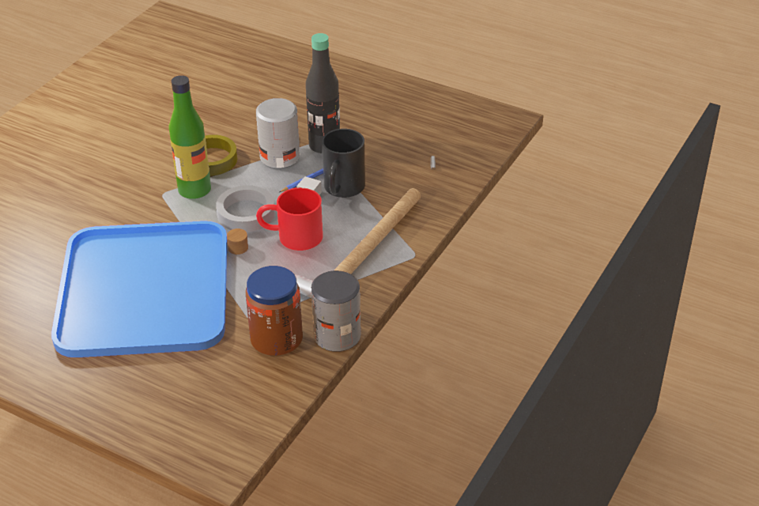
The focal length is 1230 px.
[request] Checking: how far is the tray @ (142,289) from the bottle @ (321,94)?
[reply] around 0.49 m
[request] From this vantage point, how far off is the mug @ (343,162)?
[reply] around 2.15 m
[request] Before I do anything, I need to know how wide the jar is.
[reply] around 0.08 m
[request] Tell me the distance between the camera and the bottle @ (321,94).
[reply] around 2.22 m
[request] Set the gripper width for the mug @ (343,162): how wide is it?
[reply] around 0.07 m
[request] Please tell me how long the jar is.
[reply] around 0.14 m
